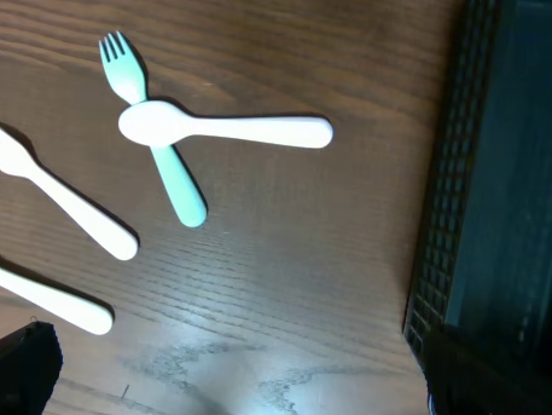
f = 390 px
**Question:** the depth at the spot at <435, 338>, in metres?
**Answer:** about 0.094 metres

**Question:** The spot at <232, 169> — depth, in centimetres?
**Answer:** about 29.8 centimetres

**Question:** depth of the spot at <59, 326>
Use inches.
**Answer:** about 11.9 inches

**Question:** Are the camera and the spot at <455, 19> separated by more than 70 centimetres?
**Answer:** no

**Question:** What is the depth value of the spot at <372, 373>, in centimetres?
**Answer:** about 31.6 centimetres

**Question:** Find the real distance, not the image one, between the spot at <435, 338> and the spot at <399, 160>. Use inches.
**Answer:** about 8.9 inches

